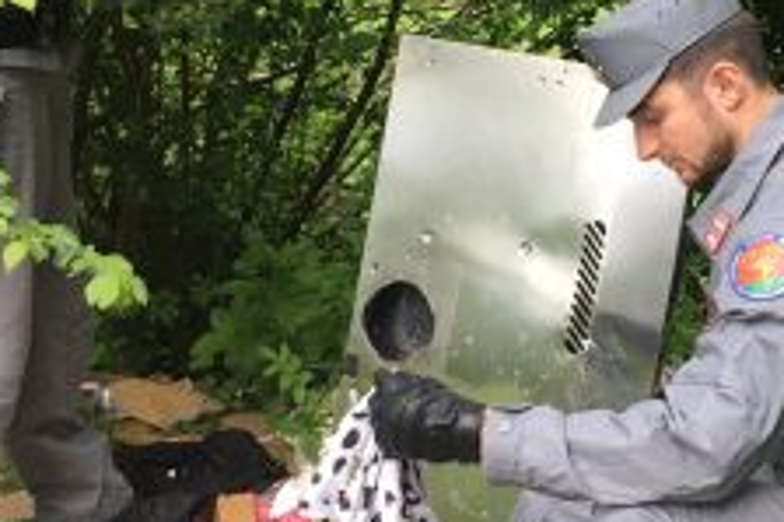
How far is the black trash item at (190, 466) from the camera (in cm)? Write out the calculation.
Edges: (120, 472), (280, 460)
Actual size ≈ 36.6 cm
Apparent size = √((280 - 120)² + (472 - 460)²) = 160 px
Focal length ≈ 1920 px
Depth = focal length × actual size / apparent size = 1920 × 36.6 / 160 = 439.2 cm
